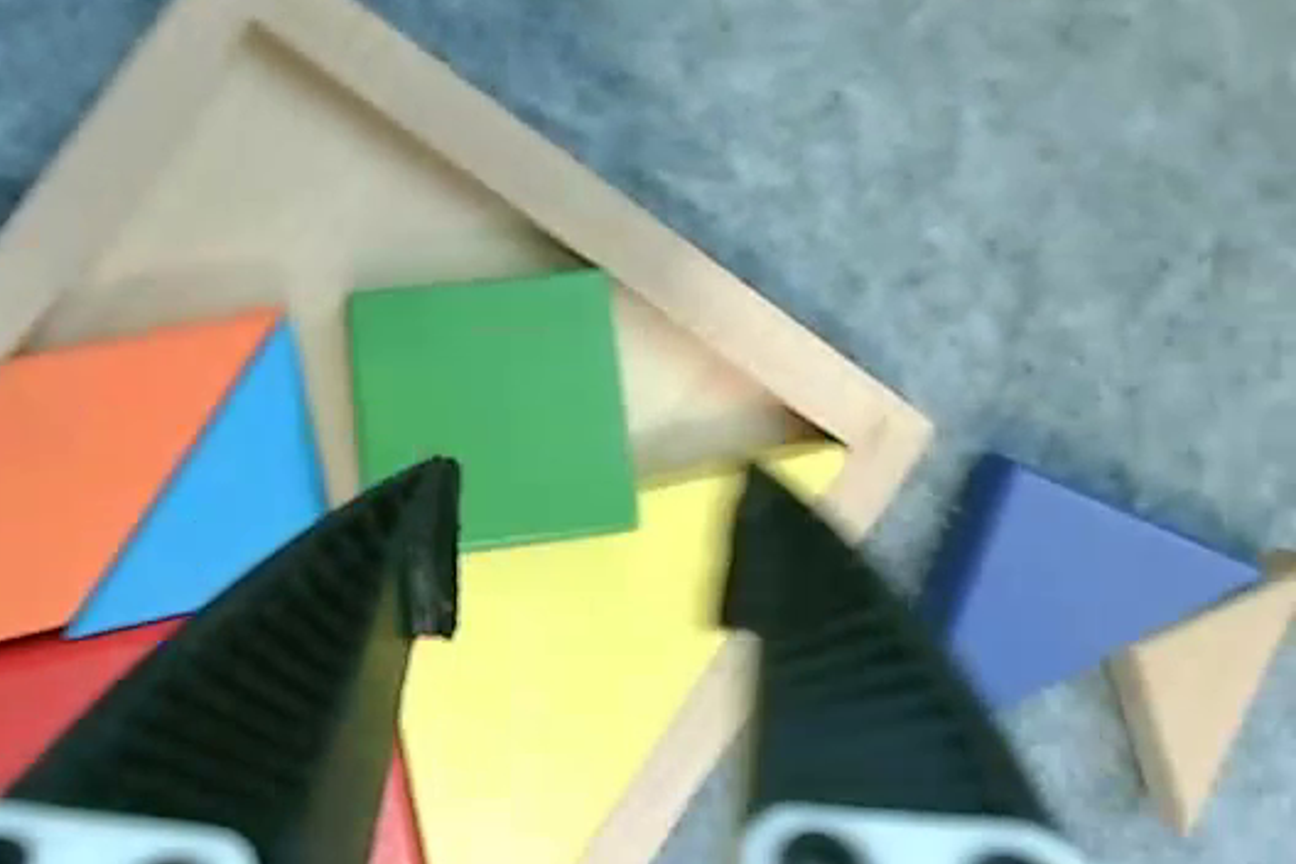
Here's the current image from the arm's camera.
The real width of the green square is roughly 3.6 centimeters.
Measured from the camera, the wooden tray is 14.1 centimeters away.
